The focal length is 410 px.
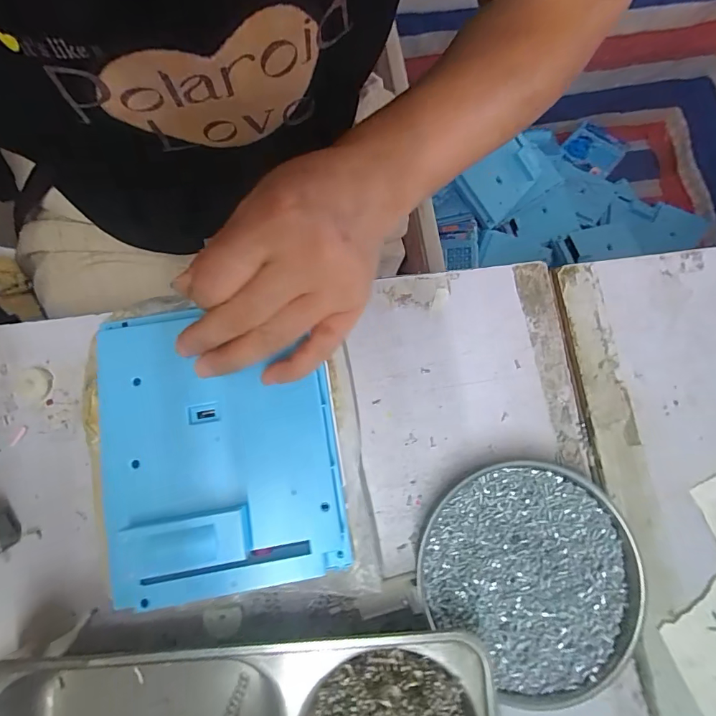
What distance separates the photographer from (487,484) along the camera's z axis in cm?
27.5

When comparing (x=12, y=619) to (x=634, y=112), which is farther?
(x=634, y=112)

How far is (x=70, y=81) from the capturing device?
0.541 feet

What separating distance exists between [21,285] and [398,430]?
62.9cm

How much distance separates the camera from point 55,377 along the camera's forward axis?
281mm

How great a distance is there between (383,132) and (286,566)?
0.781 feet

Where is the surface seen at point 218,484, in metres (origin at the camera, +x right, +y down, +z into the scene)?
(-0.076, 0.068, 0.220)

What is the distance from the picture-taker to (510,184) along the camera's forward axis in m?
0.80

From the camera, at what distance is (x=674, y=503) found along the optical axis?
283mm

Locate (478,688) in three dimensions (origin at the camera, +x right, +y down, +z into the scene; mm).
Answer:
(65, 180, 227)

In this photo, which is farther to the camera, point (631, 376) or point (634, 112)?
point (634, 112)

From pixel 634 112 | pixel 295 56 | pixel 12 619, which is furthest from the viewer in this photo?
pixel 634 112

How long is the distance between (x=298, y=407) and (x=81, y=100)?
174 mm

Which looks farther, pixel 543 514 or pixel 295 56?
pixel 543 514

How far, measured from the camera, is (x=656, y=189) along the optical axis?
1.06 m

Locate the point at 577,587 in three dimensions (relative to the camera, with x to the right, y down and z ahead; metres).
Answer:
(0.139, 0.145, 0.265)

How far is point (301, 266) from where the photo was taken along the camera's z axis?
183mm

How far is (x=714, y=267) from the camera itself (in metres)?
0.31

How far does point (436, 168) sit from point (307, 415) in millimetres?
165

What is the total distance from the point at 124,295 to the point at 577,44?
1.235 ft

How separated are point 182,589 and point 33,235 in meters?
0.33

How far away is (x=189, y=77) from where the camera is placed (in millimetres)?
177

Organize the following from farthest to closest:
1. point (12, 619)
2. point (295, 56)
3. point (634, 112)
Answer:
point (634, 112)
point (12, 619)
point (295, 56)
